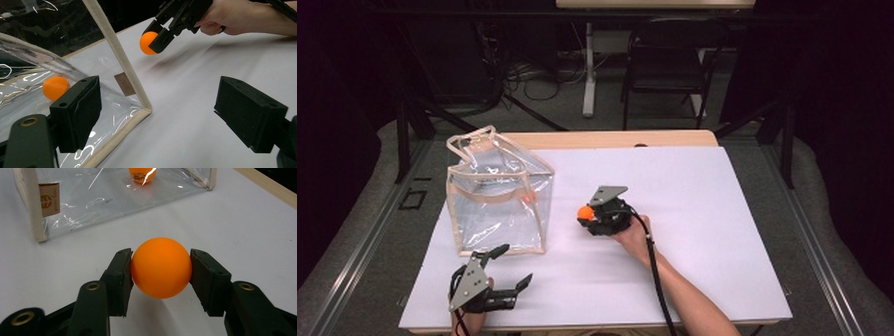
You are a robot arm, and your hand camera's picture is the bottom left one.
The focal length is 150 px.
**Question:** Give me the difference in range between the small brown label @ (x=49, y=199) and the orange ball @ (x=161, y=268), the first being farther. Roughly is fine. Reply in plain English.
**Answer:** The extra depth of the small brown label @ (x=49, y=199) over the orange ball @ (x=161, y=268) is 6 cm.

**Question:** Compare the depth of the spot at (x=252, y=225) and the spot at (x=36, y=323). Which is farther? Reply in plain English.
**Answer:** Seen from the camera, of the spot at (x=252, y=225) and the spot at (x=36, y=323) the further one is the spot at (x=252, y=225).

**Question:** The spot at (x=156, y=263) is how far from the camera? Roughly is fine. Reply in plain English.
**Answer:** The camera is separated from the spot at (x=156, y=263) by 7 cm.

